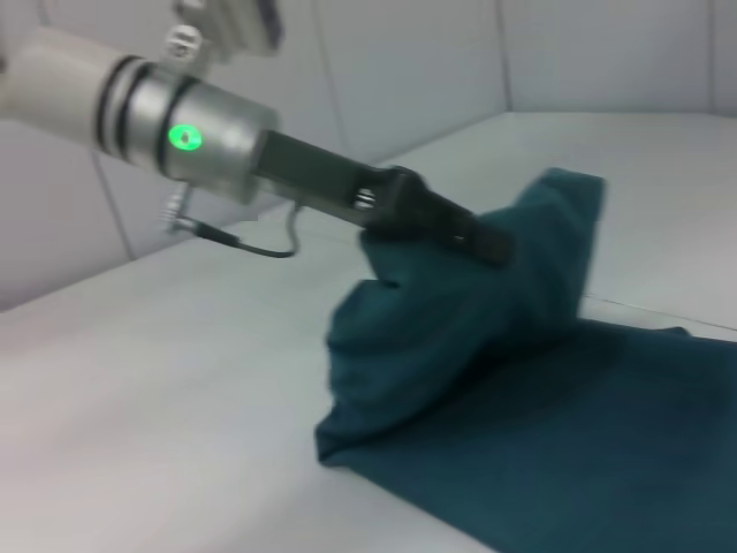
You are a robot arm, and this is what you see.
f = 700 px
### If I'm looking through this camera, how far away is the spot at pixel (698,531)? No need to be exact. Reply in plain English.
The image puts the spot at pixel (698,531) at a depth of 14 in.

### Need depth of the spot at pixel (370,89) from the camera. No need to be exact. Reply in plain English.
In this image, the depth of the spot at pixel (370,89) is roughly 44 in.

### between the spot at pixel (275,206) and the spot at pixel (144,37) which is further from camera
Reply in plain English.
Between the spot at pixel (275,206) and the spot at pixel (144,37), the object deeper in the scene is the spot at pixel (275,206).

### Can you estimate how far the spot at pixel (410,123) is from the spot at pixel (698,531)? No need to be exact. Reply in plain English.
The vector from the spot at pixel (698,531) to the spot at pixel (410,123) has a length of 37 in.

